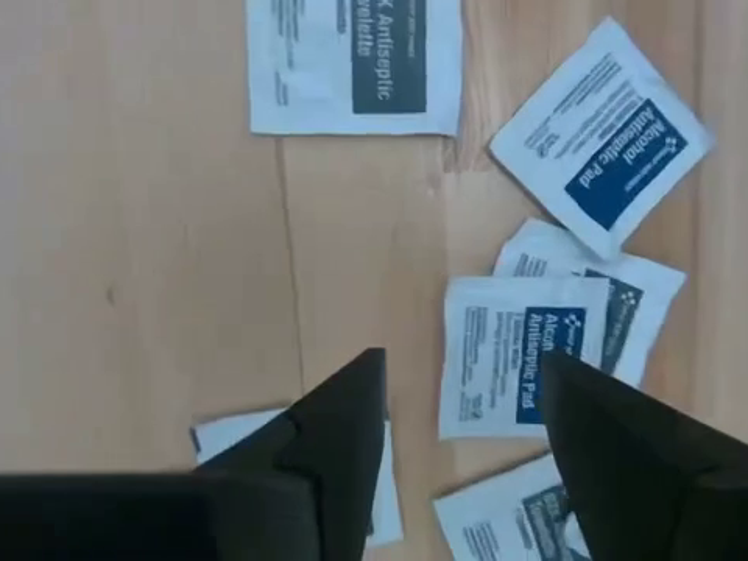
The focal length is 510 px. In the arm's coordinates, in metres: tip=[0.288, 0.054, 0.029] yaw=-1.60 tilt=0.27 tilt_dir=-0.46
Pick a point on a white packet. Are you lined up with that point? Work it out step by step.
White packet: at (600, 142)
Where the gripper would land: (438, 330)
Error right in the image ~ 0.046 m
Error up in the image ~ 0.053 m
Image right, in the arm's axes = (cos(yaw), sin(yaw)) = (cos(-1.60), sin(-1.60)) = (-0.029, -1.000)
Image up, in the arm's axes = (-sin(yaw), cos(yaw)) = (1.000, -0.029)
Move = error right * image right + error up * image up = 0.046 * (-0.029, -1.000) + 0.053 * (1.000, -0.029) = (0.052, -0.048) m
Goal = tip + move = (0.288, 0.054) + (0.052, -0.048) = (0.340, 0.006) m
Length of the move = sqrt(0.052**2 + (-0.048)**2) = 0.071 m
Lined up (within 0.02 m)? 0.071 >= 0.02, so no
